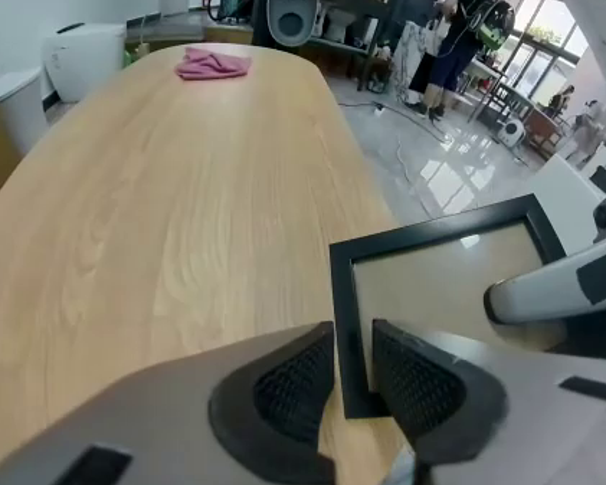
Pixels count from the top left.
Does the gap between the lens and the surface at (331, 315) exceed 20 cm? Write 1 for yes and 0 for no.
0
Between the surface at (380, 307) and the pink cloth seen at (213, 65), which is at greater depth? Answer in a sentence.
In this photo, of the surface at (380, 307) and the pink cloth seen at (213, 65), the more distant one is the pink cloth seen at (213, 65).
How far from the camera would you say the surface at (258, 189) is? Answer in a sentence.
In camera coordinates, the surface at (258, 189) has a depth of 21.2 cm.
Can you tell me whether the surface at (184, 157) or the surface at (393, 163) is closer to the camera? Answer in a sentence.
Of the surface at (184, 157) and the surface at (393, 163), nearest the camera position is the surface at (184, 157).
